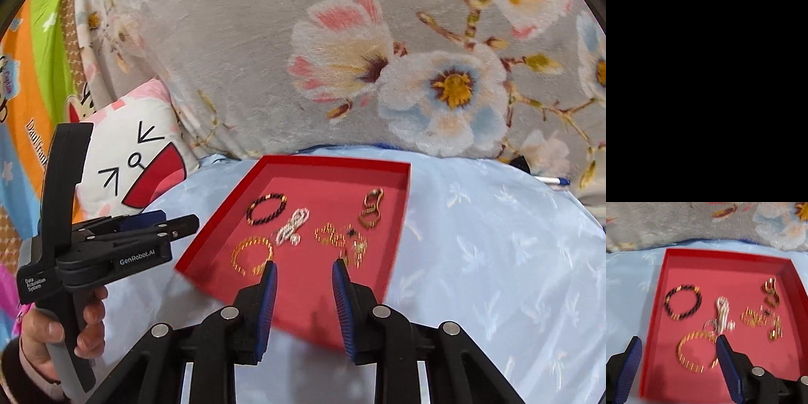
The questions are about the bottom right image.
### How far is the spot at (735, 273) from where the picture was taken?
About 331 millimeters.

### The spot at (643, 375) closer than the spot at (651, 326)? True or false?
True.

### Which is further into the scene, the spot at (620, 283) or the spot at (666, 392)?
The spot at (620, 283).

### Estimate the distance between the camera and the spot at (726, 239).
About 396 millimeters.

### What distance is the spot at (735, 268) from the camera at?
About 325 millimeters.

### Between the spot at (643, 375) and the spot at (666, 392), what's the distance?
About 50 millimeters.

